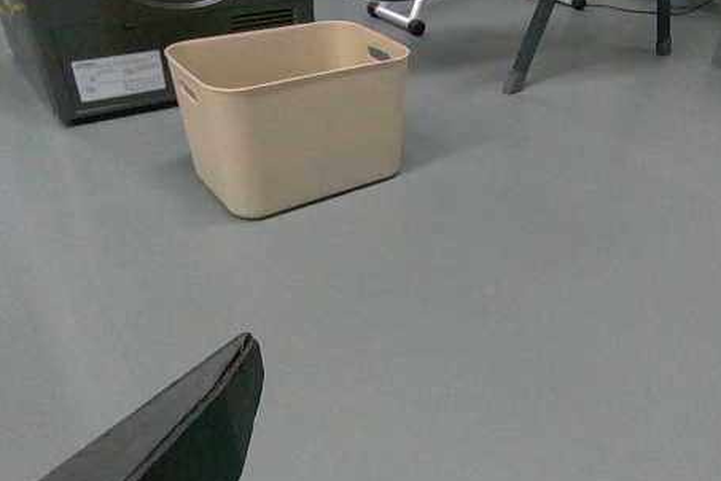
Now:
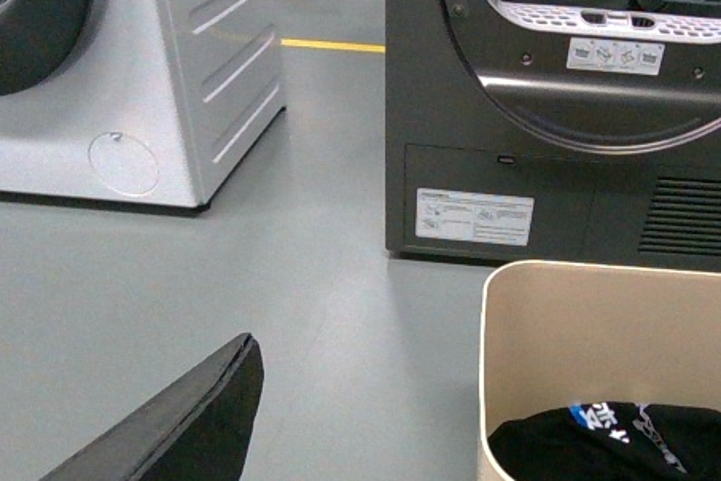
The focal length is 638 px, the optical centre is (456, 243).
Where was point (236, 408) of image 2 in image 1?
on the gripper
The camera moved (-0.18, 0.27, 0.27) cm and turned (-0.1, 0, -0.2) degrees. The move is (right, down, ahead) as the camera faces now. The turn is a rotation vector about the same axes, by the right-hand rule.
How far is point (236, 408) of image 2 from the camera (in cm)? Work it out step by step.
In image 1: it moves with the camera, so can't triangulate
Depth by eye ≈ 8.8 cm
